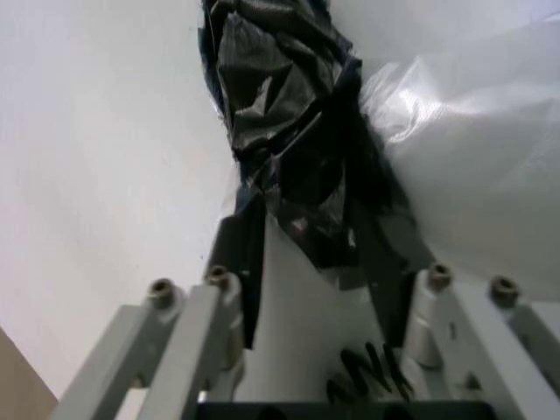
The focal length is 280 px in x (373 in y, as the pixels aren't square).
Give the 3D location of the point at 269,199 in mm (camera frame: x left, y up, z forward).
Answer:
(3, 5, 125)

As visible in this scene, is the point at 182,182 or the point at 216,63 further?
the point at 182,182

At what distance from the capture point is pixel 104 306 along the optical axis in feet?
1.120

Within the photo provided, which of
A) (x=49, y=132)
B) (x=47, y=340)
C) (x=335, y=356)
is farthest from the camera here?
(x=47, y=340)

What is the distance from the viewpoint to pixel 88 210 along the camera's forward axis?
278mm

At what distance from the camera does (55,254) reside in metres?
0.349

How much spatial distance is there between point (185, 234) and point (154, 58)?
9.9 cm

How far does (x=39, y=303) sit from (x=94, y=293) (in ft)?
0.582

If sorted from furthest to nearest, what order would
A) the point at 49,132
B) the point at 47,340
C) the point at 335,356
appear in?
the point at 47,340
the point at 49,132
the point at 335,356

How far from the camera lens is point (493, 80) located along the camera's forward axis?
106 millimetres

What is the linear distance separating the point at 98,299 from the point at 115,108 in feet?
0.694

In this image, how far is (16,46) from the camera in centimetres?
23.4

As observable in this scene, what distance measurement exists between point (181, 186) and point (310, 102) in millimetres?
133

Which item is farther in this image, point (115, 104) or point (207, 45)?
point (115, 104)

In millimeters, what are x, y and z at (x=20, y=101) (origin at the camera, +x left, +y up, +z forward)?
(235, 78, 260)

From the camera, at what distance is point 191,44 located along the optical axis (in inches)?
6.45

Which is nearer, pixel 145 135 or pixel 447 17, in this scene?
pixel 447 17

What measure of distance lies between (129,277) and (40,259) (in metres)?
0.181

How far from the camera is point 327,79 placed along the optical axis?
105 millimetres

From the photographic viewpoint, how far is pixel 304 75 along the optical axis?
0.351 ft

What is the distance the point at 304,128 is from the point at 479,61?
0.071 m

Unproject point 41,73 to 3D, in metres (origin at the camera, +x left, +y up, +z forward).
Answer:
(0.193, 0.087, 0.233)

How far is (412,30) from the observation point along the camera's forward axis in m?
0.117
